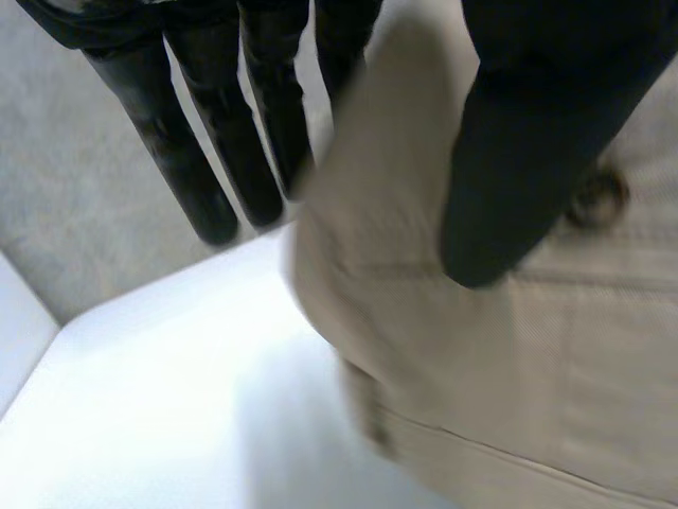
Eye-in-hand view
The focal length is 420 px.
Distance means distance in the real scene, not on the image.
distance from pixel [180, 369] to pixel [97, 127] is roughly 0.376 m
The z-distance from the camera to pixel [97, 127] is 0.567 m.
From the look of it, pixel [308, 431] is 0.286 m from the camera.
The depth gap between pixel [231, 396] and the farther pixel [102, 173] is 0.248 m.
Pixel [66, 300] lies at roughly 0.638 m from the camera.
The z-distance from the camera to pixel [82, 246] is 0.617 m.
